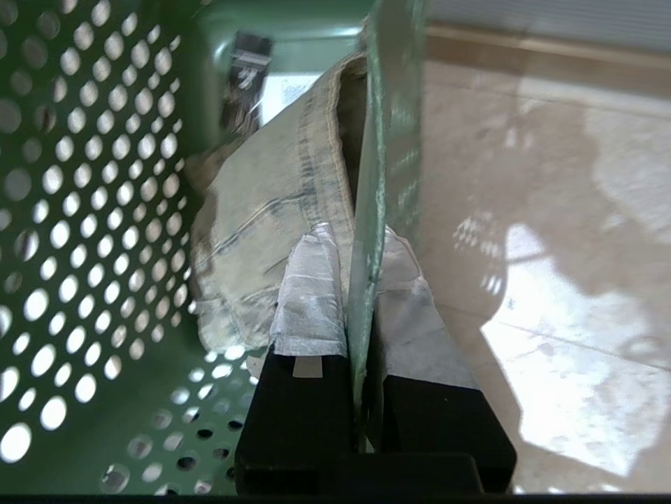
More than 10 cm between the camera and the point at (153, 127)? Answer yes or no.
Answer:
yes
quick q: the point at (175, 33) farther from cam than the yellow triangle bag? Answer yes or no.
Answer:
I don't see the yellow triangle bag anywhere in the frame.
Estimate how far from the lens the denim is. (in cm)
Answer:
about 24.8 cm
